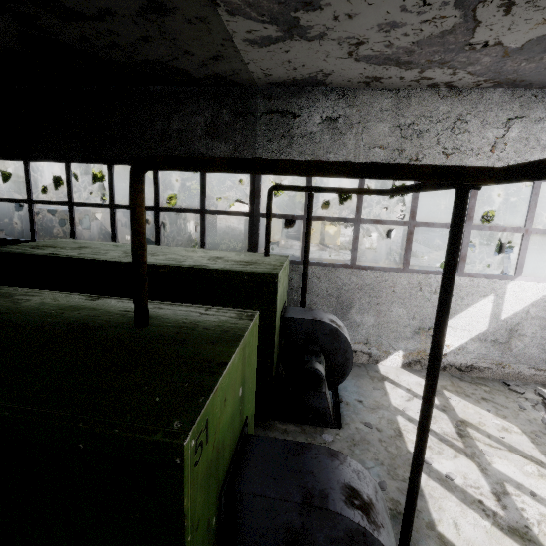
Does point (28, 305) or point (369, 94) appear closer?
point (28, 305)

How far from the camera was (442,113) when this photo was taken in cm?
718

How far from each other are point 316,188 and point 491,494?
19.5 ft

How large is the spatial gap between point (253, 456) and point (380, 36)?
6.18 metres

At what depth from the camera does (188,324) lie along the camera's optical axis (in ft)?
10.3

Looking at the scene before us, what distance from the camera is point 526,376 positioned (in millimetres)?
8197

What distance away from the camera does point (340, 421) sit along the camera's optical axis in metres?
6.36

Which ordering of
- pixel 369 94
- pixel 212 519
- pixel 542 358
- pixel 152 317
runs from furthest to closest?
pixel 542 358, pixel 369 94, pixel 152 317, pixel 212 519

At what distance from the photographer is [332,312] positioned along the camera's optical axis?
8565mm

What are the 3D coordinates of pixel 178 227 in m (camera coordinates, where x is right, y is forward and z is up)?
(-7.32, 24.60, 3.57)

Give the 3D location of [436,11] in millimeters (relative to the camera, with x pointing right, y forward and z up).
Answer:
(2257, 4311, 3622)

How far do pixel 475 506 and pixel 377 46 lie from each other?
24.4ft

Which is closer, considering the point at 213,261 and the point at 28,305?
the point at 28,305

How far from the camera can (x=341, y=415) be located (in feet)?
21.6

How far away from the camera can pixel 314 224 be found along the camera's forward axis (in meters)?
30.4

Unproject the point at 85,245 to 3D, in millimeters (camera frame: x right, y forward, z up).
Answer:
(-4339, 7341, 651)

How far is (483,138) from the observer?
7165 mm

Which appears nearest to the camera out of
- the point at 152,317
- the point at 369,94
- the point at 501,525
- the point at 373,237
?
the point at 152,317

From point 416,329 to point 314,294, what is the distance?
2775mm

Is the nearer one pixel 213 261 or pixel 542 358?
pixel 213 261

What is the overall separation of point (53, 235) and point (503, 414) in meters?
16.7

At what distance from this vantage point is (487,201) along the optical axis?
1230cm

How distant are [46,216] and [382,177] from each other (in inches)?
610
